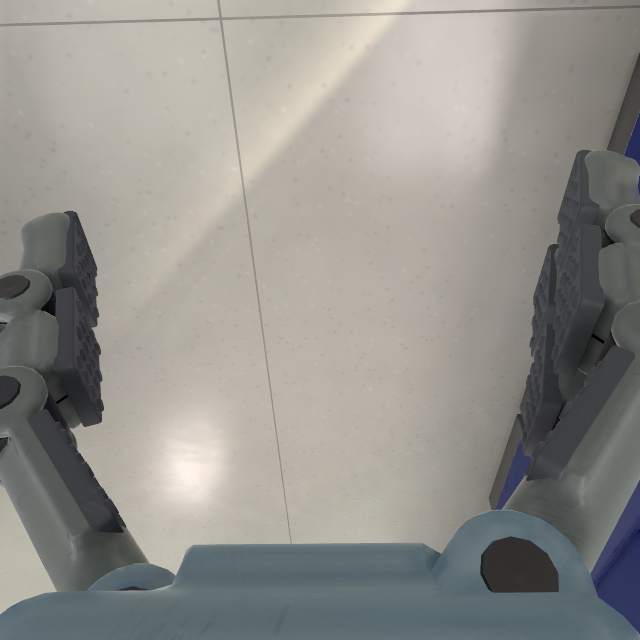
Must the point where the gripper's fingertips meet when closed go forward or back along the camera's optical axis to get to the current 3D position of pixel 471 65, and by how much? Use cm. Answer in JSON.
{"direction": "forward", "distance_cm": 102.4}

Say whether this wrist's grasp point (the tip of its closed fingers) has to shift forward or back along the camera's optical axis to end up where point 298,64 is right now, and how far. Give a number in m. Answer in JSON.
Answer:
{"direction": "forward", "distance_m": 1.024}

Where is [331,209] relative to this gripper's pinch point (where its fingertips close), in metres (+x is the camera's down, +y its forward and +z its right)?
(-0.255, 1.259, 0.029)

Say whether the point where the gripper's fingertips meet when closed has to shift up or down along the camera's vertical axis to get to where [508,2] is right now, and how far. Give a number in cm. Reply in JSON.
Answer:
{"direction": "up", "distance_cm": 59.6}

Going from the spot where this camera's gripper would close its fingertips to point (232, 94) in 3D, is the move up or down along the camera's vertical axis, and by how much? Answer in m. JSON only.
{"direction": "up", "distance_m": 0.466}

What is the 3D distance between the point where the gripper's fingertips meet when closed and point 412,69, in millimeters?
1163

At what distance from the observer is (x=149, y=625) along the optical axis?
0.172 feet

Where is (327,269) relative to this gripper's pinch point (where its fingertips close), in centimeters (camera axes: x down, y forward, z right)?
(-11.6, 138.7, 2.1)

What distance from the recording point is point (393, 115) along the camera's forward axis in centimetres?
124.0

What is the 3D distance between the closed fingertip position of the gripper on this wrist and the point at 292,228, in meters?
1.318

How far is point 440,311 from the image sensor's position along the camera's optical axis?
1633 mm

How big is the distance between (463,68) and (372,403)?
111.3 centimetres

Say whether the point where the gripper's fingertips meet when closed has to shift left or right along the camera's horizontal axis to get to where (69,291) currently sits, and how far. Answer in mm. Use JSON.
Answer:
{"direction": "left", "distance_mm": 51}

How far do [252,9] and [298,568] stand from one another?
1.225 meters

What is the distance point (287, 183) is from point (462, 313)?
2.135 feet

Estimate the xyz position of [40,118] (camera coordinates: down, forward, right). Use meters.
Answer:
(-0.450, 1.249, -0.624)

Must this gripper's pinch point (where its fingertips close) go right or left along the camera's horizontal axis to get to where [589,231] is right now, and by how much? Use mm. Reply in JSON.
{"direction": "right", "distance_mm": 51}

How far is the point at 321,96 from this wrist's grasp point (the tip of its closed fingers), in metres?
1.165

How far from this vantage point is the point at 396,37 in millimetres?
1132

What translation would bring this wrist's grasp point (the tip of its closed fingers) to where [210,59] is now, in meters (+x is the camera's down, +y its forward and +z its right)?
(-0.520, 1.018, -0.227)
